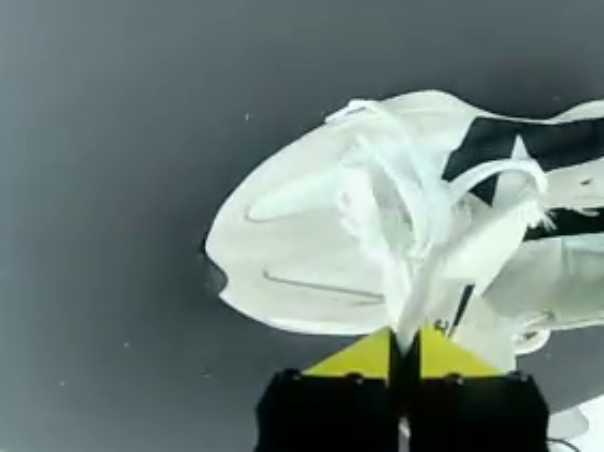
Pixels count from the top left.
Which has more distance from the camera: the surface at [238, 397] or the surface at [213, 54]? the surface at [238, 397]
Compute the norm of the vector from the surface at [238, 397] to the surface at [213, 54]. roughly 211 mm
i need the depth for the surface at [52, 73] roughly 235 mm
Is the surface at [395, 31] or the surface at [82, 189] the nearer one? the surface at [395, 31]
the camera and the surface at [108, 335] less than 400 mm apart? yes
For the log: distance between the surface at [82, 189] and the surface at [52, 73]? roughly 72 mm
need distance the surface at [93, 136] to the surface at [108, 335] roughly 129 mm
